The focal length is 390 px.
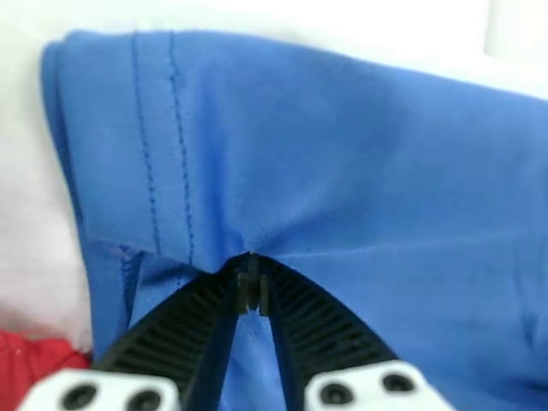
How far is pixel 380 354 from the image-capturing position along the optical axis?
8.2 centimetres

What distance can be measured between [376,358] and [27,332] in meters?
0.126

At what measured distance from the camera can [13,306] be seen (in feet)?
0.445

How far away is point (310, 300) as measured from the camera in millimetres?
98

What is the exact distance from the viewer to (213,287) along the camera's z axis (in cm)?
10.5

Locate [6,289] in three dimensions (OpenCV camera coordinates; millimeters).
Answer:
(-91, 29, 132)

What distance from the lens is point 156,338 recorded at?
8.7 cm

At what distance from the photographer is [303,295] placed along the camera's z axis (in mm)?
100

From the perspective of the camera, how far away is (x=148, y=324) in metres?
0.091

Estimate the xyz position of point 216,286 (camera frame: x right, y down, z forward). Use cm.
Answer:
(-1.6, 2.2, 10.5)

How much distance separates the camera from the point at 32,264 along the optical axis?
128mm

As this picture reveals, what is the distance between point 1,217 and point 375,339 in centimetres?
11.4

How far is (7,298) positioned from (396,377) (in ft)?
0.426

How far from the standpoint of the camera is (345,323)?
0.297 ft

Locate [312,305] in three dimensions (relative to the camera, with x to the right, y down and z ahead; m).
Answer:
(0.009, 0.025, 0.096)
